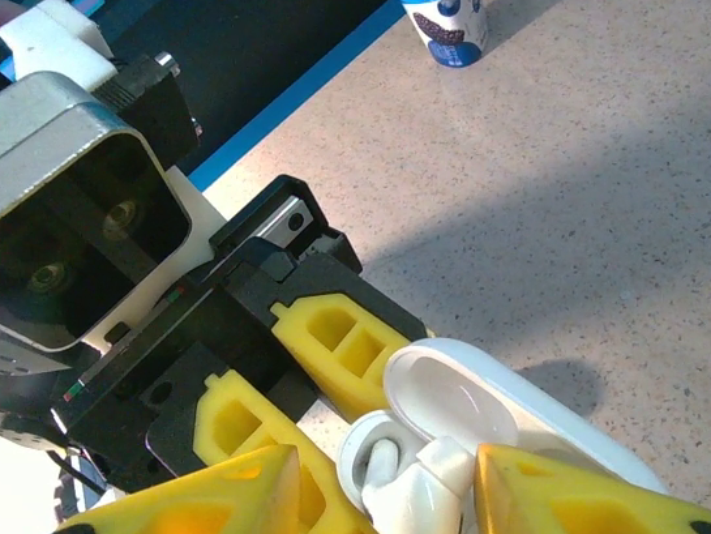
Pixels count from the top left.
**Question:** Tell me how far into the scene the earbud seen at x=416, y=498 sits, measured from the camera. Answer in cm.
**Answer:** 8.9 centimeters

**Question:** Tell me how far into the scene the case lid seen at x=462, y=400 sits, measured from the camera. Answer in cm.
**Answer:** 9.8 centimeters

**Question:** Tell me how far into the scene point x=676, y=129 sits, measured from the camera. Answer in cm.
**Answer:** 37.8 centimeters

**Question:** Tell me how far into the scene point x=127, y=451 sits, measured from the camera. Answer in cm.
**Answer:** 13.6 centimeters

